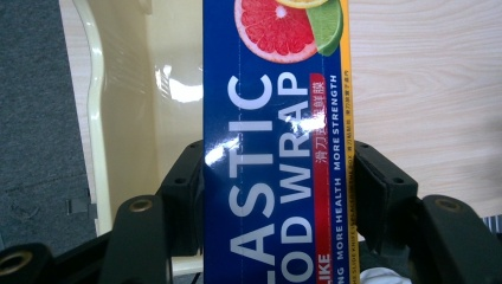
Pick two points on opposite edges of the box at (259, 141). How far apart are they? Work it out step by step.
True span ≈ 5.1 cm
Endpoints: (204, 142), (354, 141)
Span in pixels = sqrt((354 - 204)^2 + (142 - 141)^2) = 150 px
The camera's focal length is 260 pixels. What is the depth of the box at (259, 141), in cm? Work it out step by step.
Depth = focal length * true span / span in pixels = 260 * 5.1 / 150 = 8.8 cm
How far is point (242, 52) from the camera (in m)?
0.09
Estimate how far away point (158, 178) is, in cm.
34.7
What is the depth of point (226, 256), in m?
0.08
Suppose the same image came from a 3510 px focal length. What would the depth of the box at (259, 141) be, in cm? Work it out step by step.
Depth = focal length * true span / span in pixels = 3510 * 5.1 / 150 = 119.3 cm
